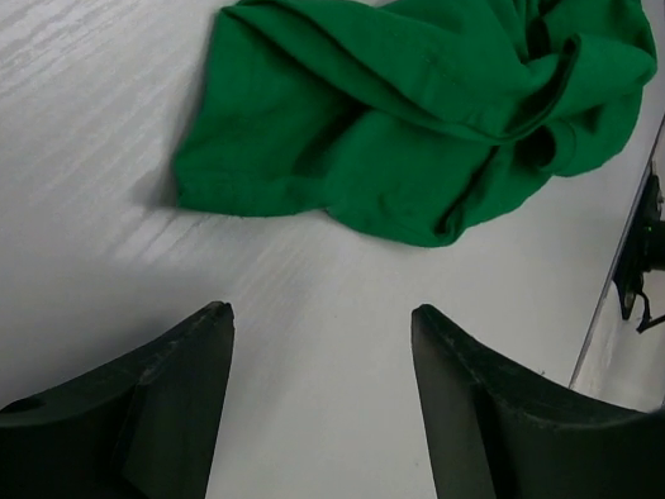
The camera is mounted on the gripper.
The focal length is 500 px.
Can you tell how much farther the camera is from the surface at x=514, y=161 than from the surface at x=66, y=156, in metres? Roughly is fine. Digits only. 0.17
How far does the surface at x=507, y=317 sit from the surface at x=299, y=110, in metres? Roughly is fine. Digits only. 0.24
How far back from the lens is the surface at x=248, y=161, in metres? Roughly is fine. Digits only. 0.16
